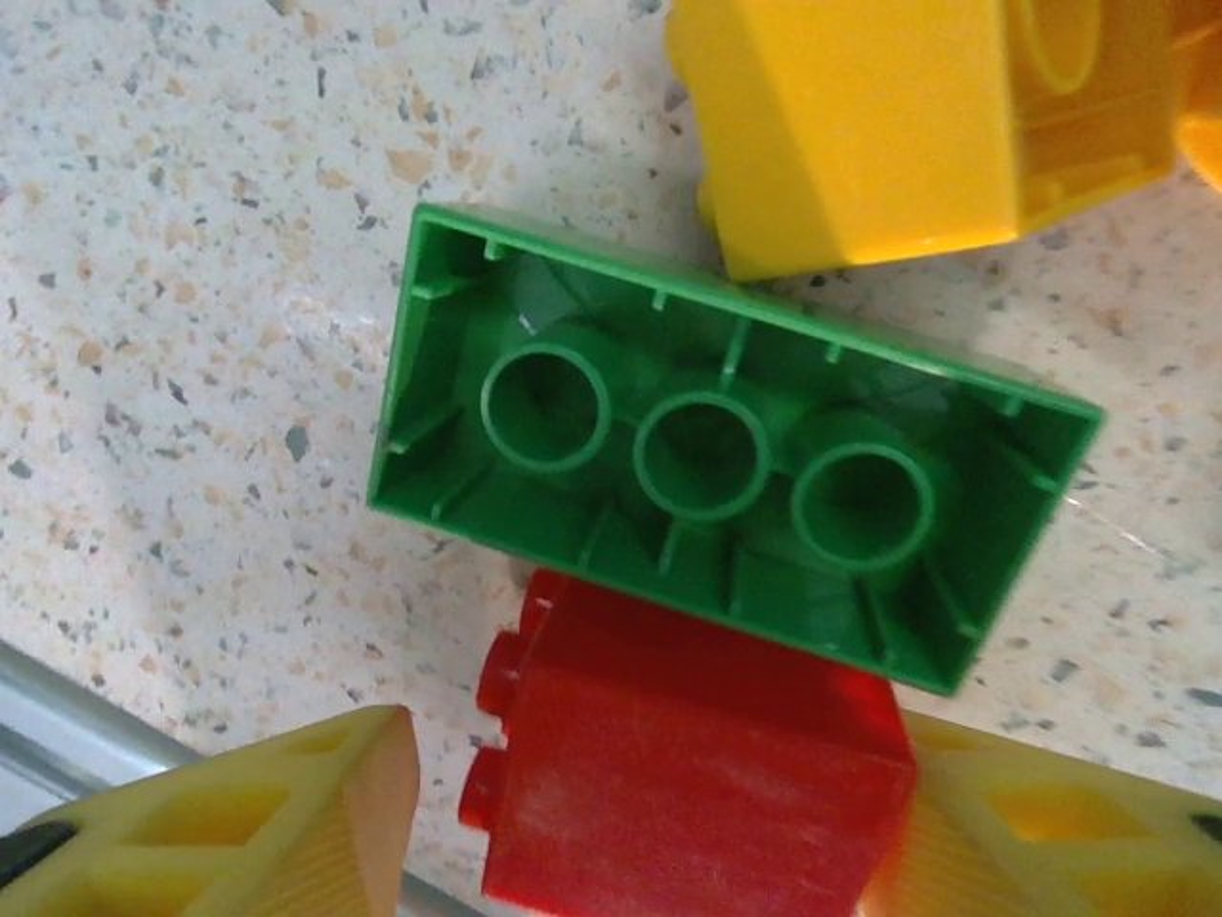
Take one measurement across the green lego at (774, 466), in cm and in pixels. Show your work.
Physical span ~ 6.2 cm
Edges: (393, 347), (1031, 547)
Span in the image = sqrt((1031 - 393)**2 + (547 - 347)**2) = 669 px
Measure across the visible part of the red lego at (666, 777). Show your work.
Physical span ~ 3.8 cm
Edges: (504, 729), (888, 844)
Span in the image = sqrt((888 - 504)**2 + (844 - 729)**2) = 401 px
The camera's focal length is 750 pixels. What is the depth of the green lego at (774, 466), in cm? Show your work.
Depth = focal length * physical span / span in the image = 750 * 6.2 / 669 = 7.0 cm
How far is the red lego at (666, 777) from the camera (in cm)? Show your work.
Depth = focal length * physical span / span in the image = 750 * 3.8 / 401 = 7.1 cm
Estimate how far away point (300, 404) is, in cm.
10.1
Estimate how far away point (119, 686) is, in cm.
12.4
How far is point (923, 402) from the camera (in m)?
0.083
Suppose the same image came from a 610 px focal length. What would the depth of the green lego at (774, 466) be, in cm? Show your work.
Depth = focal length * physical span / span in the image = 610 * 6.2 / 669 = 5.7 cm
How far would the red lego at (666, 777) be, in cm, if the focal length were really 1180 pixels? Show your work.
Depth = focal length * physical span / span in the image = 1180 * 3.8 / 401 = 11.2 cm
